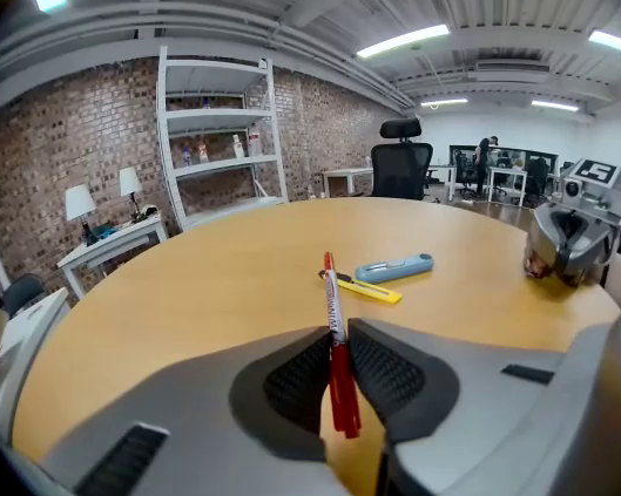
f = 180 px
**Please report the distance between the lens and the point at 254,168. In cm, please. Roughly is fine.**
196 cm.

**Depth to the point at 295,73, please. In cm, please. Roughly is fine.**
188 cm.

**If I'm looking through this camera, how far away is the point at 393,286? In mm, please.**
191 mm.

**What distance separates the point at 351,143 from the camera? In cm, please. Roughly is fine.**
304 cm.

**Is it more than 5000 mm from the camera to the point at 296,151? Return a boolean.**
False

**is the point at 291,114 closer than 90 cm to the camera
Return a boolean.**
False

